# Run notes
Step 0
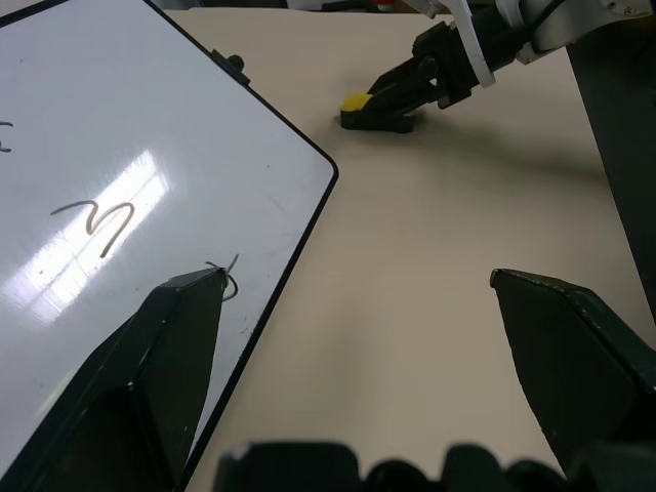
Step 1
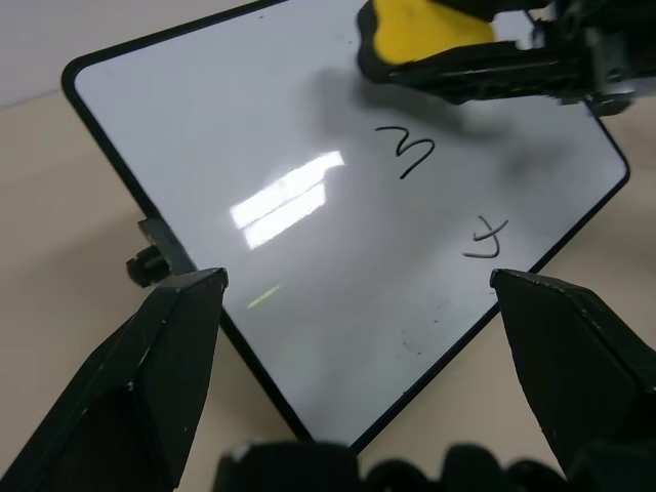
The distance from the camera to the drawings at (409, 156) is 21.2 centimeters.
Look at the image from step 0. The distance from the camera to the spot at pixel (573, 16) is 26.6 centimeters.
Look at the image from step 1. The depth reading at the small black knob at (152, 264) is 15.1 centimeters.
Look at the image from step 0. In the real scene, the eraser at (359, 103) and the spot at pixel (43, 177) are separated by 26.1 centimeters, point to point.
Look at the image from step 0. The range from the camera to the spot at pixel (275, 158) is 27.8 centimeters.
